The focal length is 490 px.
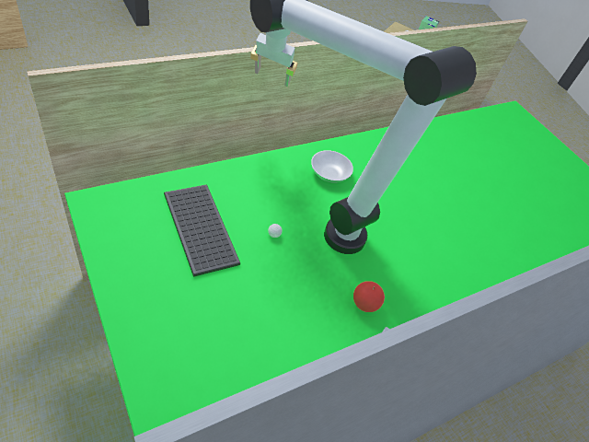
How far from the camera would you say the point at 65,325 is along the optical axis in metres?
1.82

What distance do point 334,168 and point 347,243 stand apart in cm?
33.8

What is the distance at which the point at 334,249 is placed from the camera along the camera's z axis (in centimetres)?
141.1

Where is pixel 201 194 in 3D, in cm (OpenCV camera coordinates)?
(-27.5, -7.7, 144.2)

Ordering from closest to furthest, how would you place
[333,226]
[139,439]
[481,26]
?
[139,439]
[333,226]
[481,26]

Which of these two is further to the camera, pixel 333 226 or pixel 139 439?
pixel 333 226

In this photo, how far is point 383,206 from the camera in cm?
156.9

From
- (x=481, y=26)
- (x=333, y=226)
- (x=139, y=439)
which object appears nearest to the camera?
(x=139, y=439)

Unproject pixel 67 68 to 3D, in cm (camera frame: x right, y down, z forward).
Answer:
(-59.5, -40.0, 128.7)

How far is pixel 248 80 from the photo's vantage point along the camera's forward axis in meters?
1.57

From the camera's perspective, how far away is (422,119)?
1.02 metres

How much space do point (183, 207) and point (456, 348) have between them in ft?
2.84

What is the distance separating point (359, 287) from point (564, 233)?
83.4 cm

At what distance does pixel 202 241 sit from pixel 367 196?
1.511 ft

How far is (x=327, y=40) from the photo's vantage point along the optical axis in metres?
1.07

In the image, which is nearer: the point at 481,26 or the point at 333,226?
the point at 333,226

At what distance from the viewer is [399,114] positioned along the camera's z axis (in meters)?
1.05

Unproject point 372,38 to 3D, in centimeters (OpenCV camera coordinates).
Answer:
(16.0, -37.7, 100.8)

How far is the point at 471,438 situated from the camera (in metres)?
1.82

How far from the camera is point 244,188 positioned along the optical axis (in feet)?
4.96

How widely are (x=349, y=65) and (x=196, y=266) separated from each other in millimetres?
923

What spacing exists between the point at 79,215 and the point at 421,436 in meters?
1.40
